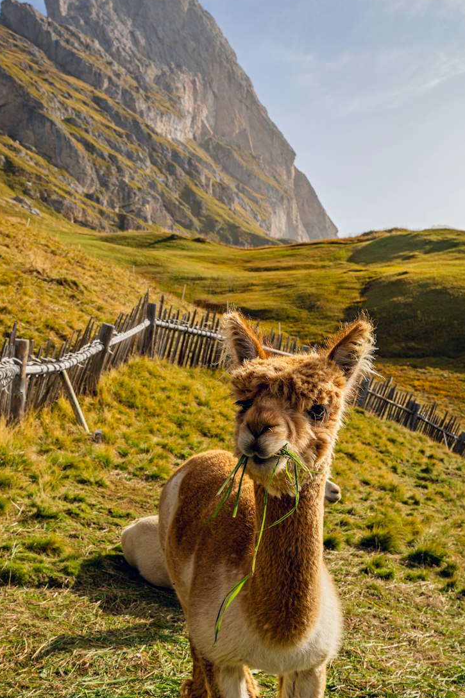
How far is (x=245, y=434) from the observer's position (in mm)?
1998

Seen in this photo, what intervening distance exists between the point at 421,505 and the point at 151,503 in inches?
237

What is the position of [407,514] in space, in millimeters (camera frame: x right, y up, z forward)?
(3223, -3050, 9126)

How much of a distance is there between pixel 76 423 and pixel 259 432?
23.2 feet

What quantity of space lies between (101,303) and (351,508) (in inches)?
430

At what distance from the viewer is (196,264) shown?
2453 inches

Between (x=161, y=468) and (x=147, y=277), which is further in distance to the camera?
(x=147, y=277)

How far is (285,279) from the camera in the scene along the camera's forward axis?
55.5 m

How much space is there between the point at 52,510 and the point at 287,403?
4.39m

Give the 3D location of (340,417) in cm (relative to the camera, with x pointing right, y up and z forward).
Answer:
(59, -38, 268)

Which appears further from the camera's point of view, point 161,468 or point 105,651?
point 161,468

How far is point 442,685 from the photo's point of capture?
157 inches

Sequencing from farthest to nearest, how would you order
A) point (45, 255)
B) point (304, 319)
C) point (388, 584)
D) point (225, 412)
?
point (304, 319) > point (45, 255) > point (225, 412) > point (388, 584)

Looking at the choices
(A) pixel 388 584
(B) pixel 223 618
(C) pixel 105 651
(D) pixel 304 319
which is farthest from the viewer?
(D) pixel 304 319

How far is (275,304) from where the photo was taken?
148 ft

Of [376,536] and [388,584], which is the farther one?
[376,536]

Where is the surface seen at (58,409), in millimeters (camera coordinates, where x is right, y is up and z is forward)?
(-3103, -1069, 8387)

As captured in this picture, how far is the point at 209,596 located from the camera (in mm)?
2700

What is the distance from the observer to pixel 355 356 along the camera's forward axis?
105 inches

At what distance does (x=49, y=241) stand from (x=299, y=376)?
21528 mm

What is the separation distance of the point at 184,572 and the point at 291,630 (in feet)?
3.58

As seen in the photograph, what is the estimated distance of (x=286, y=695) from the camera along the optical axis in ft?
8.60

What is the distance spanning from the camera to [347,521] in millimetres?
7708
